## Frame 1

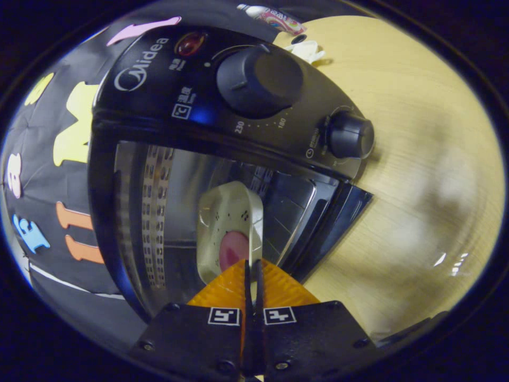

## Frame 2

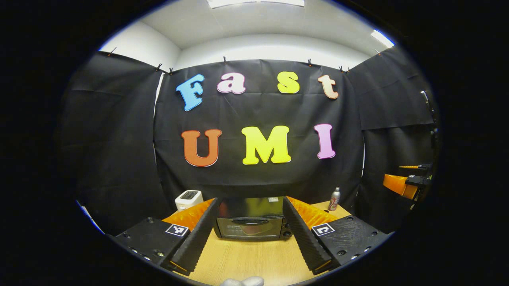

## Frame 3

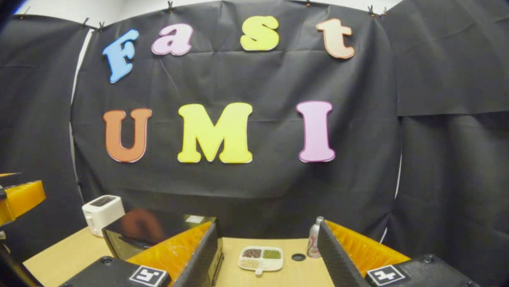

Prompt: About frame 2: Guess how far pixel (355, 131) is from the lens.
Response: 76.2 cm

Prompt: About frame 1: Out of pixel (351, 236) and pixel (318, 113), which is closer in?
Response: Pixel (318, 113)

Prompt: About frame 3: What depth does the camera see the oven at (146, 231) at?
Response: 47.8 cm

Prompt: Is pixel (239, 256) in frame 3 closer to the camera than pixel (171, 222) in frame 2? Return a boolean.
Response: False

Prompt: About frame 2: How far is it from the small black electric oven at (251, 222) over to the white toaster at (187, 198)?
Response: 39.4 cm

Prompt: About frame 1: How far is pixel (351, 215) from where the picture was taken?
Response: 13.4 cm

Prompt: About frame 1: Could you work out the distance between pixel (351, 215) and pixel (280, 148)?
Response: 10.6 cm

